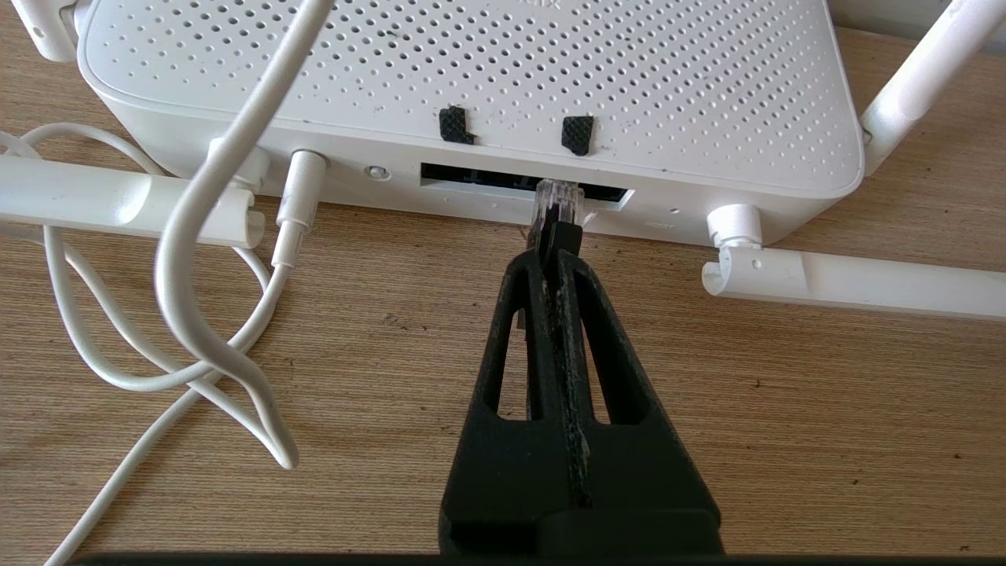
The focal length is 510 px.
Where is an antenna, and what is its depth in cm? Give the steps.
Pixel: (923, 85)
Opposite edges: (904, 61), (940, 91)
Size in the image = √((940 - 904)² + (91 - 61)²) = 47 px
Physical size ≈ 1.3 cm
Distance from the camera = focal length · physical size / size in the image = 510 · 1.3 / 47 = 14.1 cm
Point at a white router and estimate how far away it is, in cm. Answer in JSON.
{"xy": [665, 101], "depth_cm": 13.6}
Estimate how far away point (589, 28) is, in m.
0.139
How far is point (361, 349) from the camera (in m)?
0.137
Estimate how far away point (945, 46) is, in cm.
13.3
